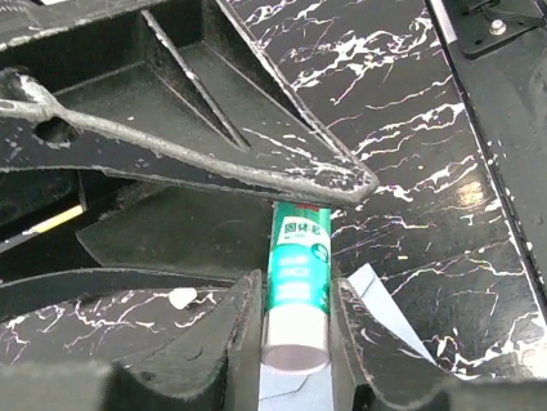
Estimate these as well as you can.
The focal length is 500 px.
1. Please report the distance between the lens and the spot at pixel (487, 267). A rough figure will do.
39 cm
2. Which would the camera see as farther away: the spot at pixel (17, 191) or the spot at pixel (224, 391)?
The spot at pixel (17, 191)
3. Which has the larger depth value, the spot at pixel (4, 97) or the spot at pixel (196, 30)?
The spot at pixel (196, 30)
4. Assess if the spot at pixel (35, 293) is at a larger distance from the camera than the spot at pixel (295, 197).
Yes
5. How much is the distance from the spot at pixel (4, 97) to the spot at pixel (224, 391)? A rough figure will do.
9 cm
6. How far off is the spot at pixel (17, 191) from the spot at pixel (35, 293)? A rough figure will do.
3 cm
